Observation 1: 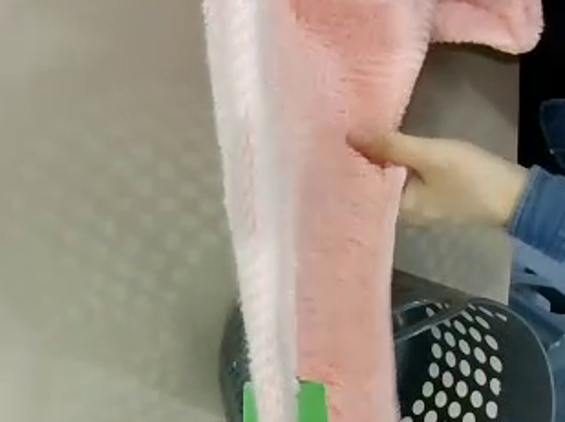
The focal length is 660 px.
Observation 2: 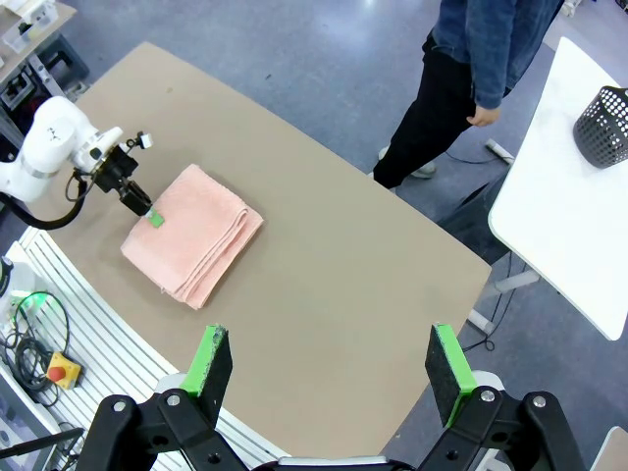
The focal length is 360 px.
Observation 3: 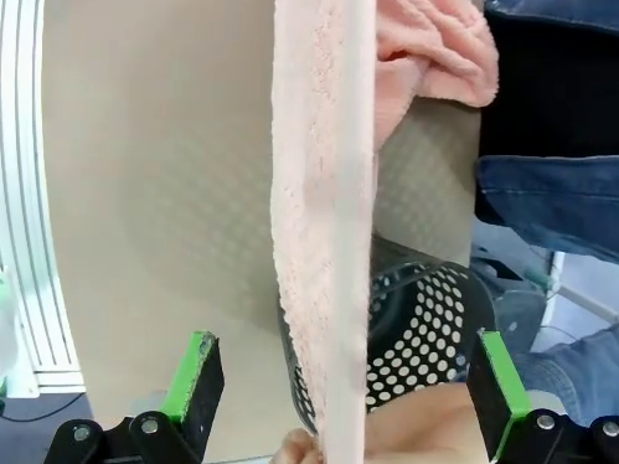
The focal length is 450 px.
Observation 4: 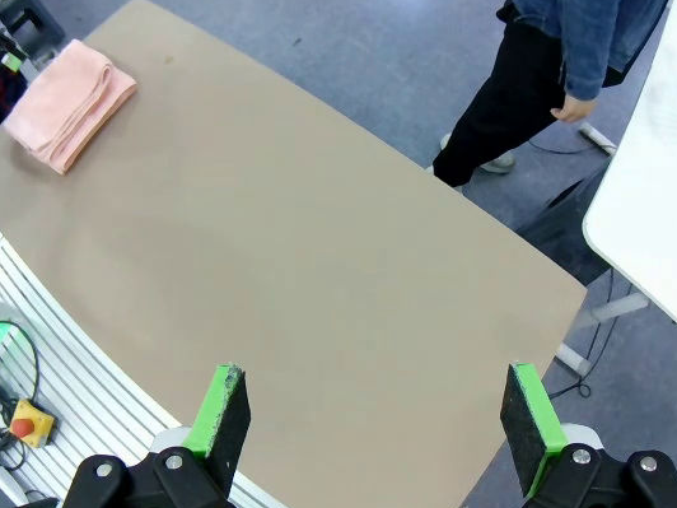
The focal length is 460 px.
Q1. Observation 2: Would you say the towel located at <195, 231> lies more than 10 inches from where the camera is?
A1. Yep

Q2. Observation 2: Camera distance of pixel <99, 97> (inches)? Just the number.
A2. 32.9

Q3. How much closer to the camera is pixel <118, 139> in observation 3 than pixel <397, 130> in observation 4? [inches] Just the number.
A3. 53.1

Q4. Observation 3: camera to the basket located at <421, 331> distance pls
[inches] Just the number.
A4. 24.1

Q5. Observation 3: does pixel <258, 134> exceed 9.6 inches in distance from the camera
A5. Yep

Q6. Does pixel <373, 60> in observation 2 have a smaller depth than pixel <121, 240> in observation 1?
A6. Nope

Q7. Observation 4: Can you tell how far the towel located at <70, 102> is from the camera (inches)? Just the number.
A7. 30.9

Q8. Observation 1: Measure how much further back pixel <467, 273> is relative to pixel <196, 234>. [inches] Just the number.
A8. 3.4

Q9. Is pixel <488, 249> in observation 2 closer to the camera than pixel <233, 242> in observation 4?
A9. Nope

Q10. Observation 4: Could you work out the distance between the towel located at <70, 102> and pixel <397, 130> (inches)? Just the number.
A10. 52.7

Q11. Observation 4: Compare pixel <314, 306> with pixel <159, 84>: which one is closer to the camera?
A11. pixel <314, 306>

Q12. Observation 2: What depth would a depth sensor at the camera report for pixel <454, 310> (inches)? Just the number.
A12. 29.3

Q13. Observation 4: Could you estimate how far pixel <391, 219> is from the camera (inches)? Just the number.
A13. 30.9

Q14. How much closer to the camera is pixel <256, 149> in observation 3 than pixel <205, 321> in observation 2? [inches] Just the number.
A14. 5.9

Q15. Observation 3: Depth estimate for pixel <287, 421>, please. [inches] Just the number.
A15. 26.5

